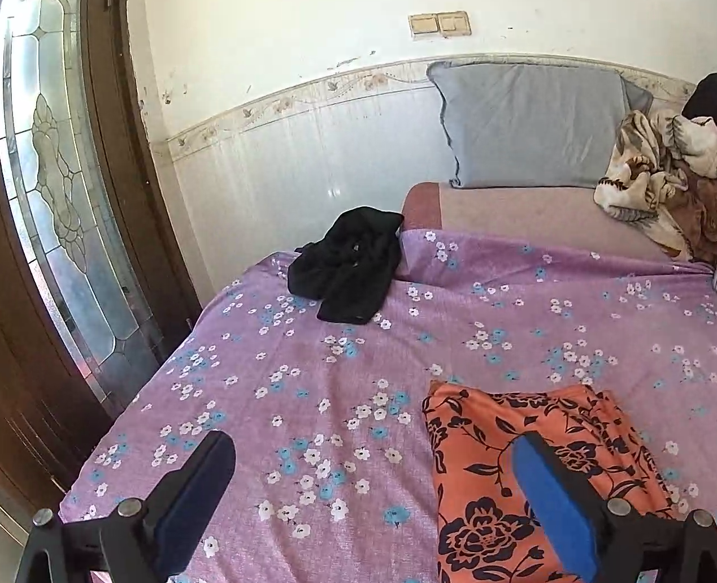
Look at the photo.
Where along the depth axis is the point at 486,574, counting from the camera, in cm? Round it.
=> Roughly 18cm from the viewpoint.
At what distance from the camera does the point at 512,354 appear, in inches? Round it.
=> Approximately 21in.
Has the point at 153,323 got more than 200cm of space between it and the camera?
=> No
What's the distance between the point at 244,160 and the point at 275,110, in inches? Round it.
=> roughly 8in
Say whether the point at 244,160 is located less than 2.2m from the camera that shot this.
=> Yes
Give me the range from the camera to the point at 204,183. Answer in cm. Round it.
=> Maybe 116cm.
